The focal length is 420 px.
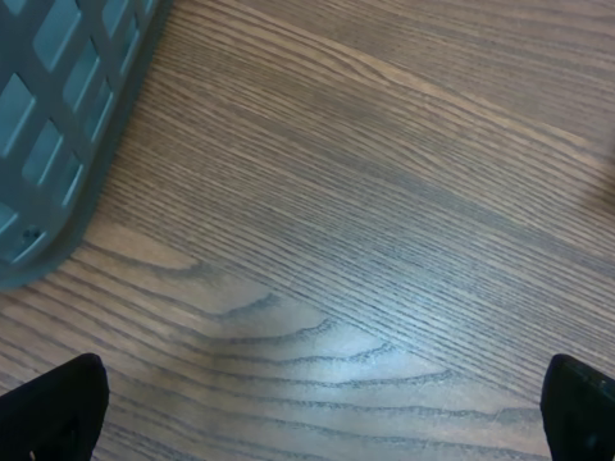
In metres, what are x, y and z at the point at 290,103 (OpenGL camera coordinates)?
(-0.010, 0.075, -0.245)

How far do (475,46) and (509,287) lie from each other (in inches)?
6.34

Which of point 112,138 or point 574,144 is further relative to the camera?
point 574,144

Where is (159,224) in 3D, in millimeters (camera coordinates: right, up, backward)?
(-76, 3, -215)

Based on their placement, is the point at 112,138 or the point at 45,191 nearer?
the point at 45,191

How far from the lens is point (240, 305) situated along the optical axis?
0.20 metres

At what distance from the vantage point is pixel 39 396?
75 millimetres

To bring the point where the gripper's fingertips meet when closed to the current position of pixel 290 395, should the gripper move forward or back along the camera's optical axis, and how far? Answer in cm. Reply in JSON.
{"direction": "forward", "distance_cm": 9.7}

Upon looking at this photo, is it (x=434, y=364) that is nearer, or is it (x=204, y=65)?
(x=434, y=364)

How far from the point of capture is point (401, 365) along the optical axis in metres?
0.20

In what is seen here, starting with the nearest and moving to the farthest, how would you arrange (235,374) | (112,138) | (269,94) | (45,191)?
(45,191) → (235,374) → (112,138) → (269,94)

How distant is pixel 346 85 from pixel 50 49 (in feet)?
0.54

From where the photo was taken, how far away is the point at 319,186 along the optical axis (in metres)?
0.23

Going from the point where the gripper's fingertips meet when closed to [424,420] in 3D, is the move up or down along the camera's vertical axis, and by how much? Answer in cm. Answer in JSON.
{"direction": "down", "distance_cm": 5.5}

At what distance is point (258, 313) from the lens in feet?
0.67

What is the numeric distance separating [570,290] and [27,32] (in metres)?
0.26

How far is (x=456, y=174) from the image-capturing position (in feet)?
0.78

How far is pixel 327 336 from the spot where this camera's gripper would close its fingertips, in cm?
10.8

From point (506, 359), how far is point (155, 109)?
0.757 ft

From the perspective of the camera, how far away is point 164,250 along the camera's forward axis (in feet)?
0.69

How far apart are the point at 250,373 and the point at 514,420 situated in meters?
0.13

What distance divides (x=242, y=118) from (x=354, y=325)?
5.17 inches

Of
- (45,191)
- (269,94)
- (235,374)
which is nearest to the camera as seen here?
(45,191)

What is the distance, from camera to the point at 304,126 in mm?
241

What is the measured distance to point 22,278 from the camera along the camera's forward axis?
191 millimetres

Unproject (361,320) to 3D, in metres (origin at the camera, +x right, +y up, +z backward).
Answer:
(0.027, -0.045, -0.205)

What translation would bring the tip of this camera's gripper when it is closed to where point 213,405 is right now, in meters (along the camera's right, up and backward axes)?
(-0.044, -0.045, -0.093)
